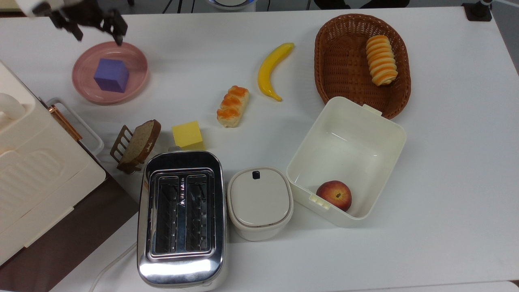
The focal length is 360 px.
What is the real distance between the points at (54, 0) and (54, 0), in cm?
0.2
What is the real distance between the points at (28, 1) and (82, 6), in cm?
8.8
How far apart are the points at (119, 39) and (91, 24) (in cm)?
7.4
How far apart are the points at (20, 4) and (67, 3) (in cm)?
7.5
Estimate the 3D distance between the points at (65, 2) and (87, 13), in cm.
5.5
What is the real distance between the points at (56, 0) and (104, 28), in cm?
13.0
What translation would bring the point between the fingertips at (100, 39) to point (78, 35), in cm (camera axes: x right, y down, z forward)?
-4.2, -0.5, -1.6
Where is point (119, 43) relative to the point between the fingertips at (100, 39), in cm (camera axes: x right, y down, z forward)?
4.8, 1.1, -1.0
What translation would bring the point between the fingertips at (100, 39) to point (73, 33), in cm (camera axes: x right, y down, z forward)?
-4.5, -0.4, -3.2
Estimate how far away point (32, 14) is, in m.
0.627
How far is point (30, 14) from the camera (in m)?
0.625
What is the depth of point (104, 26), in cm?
76.2
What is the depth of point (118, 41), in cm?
80.6
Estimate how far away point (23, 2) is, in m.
0.615
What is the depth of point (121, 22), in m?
0.758
